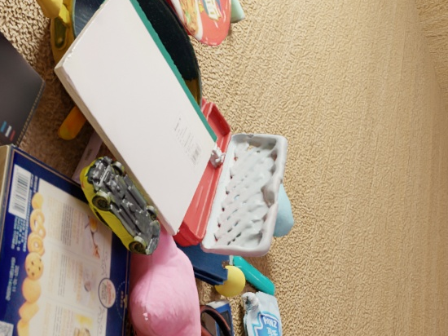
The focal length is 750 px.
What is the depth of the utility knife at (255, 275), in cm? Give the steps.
Opposite edges: (231, 259), (274, 294)
Actual span across the view ≈ 7.8 cm
Span in pixels = √((274 - 231)² + (294 - 259)²) = 55 px
Distance = focal length · actual span / span in pixels = 750 · 7.8 / 55 = 106.4 cm
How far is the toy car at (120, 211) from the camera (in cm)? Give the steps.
Opposite edges: (89, 164), (153, 251)
Actual span across the view ≈ 9.9 cm
Span in pixels = √((153 - 89)² + (251 - 164)²) = 108 px
Distance = focal length · actual span / span in pixels = 750 · 9.9 / 108 = 68.8 cm
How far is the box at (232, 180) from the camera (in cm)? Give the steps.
Opposite edges: (214, 103), (184, 246)
Actual span across the view ≈ 17.3 cm
Span in pixels = √((214 - 184)² + (246 - 103)²) = 146 px
Distance = focal length · actual span / span in pixels = 750 · 17.3 / 146 = 88.9 cm
